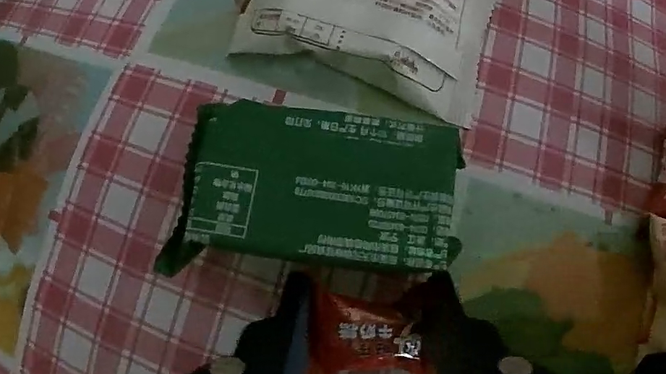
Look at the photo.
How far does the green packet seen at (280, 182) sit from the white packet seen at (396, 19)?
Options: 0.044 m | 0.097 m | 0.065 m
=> 0.065 m
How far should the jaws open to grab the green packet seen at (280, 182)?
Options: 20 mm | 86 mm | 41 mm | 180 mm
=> 41 mm
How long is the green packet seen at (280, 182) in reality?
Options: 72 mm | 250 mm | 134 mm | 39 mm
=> 72 mm
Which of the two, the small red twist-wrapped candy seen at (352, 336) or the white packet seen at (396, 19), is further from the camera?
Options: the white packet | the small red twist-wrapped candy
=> the white packet
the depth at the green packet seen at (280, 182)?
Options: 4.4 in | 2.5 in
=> 4.4 in
